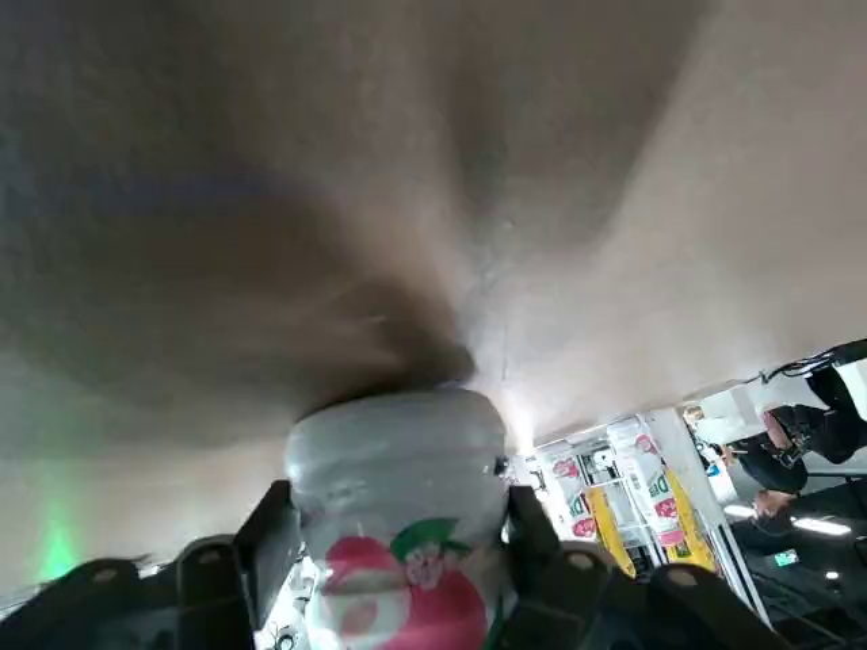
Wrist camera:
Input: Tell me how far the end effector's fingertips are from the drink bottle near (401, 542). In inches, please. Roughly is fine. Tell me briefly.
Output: The Euclidean distance from the gripper fingertips to the drink bottle near (401, 542) is 2 in.
